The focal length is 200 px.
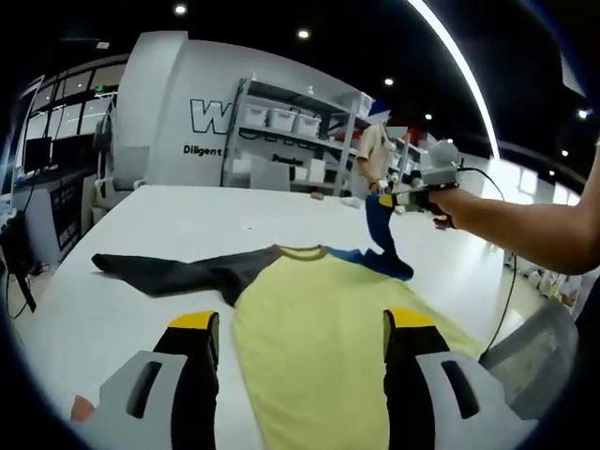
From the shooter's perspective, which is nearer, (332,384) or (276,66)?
(332,384)

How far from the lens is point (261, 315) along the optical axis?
246 millimetres

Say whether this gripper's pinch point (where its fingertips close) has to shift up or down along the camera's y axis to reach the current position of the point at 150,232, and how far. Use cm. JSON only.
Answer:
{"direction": "up", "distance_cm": 3.1}

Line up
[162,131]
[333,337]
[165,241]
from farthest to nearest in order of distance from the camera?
1. [162,131]
2. [165,241]
3. [333,337]

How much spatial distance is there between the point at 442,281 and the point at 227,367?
1.727 ft

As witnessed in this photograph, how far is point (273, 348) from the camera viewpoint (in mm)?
199

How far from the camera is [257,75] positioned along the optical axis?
2.158 meters

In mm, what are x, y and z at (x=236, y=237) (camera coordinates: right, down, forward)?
(-167, 32, 471)

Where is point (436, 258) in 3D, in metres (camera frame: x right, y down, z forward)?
(0.472, 0.120, 0.592)

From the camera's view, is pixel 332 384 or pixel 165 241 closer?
pixel 332 384

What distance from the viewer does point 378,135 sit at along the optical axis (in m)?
1.549

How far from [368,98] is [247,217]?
3.043m

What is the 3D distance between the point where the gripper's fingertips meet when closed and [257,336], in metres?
0.134

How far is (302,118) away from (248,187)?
102.2 cm

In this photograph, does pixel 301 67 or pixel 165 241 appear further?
pixel 301 67

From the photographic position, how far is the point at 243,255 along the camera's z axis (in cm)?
38.3

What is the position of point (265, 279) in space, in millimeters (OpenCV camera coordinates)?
(-66, 94, 326)

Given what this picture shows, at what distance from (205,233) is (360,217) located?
0.724 meters

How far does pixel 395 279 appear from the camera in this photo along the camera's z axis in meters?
0.396

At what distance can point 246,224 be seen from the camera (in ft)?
1.858

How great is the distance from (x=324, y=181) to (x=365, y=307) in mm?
2790

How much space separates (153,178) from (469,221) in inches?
111.96

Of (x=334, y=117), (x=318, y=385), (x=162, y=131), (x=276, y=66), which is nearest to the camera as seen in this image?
(x=318, y=385)

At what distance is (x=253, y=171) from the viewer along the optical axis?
189.2 centimetres

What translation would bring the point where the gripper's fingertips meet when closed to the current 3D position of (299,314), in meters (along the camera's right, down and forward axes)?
(-0.004, 0.078, 0.141)

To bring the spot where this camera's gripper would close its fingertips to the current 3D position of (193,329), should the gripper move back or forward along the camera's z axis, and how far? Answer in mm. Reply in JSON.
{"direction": "back", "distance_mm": 49}

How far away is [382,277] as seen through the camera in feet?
1.317
